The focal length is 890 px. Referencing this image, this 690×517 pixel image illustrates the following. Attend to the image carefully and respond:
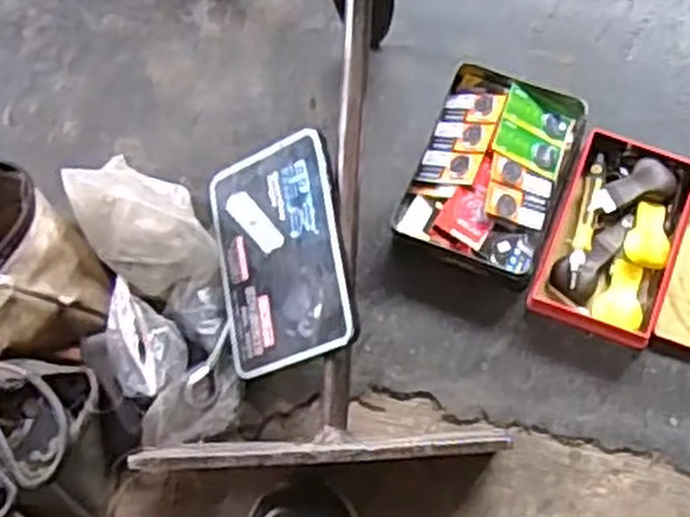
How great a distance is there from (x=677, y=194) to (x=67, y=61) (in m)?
0.52

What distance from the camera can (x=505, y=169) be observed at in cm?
67.9

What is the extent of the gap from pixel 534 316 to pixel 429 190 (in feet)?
0.42

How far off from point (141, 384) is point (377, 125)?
270 mm

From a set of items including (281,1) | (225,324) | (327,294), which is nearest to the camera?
(327,294)

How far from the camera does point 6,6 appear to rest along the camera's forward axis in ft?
2.64

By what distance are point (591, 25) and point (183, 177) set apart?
363mm

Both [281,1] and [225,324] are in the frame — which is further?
[281,1]

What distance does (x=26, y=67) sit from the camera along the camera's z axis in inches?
31.11

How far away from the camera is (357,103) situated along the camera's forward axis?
2.108ft

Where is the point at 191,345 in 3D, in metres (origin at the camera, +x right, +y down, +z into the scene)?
(-0.109, 0.063, 0.699)

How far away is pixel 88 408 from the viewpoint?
648 millimetres

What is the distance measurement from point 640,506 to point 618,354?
0.373 feet

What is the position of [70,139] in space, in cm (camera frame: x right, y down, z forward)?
(-21.6, -9.8, 76.7)

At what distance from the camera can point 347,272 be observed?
0.63m

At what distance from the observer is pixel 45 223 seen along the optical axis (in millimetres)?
660

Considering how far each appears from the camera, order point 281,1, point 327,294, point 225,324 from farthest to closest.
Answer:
point 281,1 → point 225,324 → point 327,294

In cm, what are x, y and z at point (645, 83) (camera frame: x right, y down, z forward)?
(25.4, -14.9, 71.7)

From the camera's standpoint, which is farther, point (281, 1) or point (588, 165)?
point (281, 1)

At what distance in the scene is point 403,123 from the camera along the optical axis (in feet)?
2.41

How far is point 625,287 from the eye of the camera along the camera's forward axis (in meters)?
0.67

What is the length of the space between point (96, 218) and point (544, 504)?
38.9 cm
